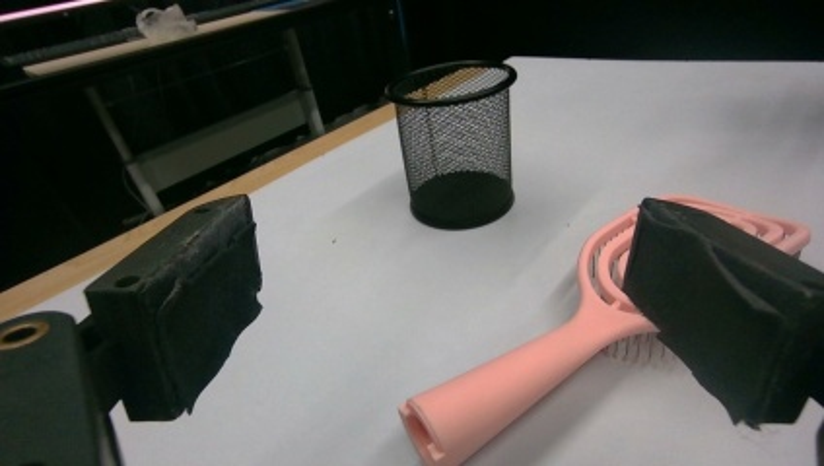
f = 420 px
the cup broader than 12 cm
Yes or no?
no
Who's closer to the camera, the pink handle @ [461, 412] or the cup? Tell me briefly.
Pretty sure it's the pink handle.
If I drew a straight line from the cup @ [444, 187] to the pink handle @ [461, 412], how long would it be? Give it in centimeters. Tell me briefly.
I'd say 18.0 cm.
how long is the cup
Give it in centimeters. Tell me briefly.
Around 12.7 cm long.
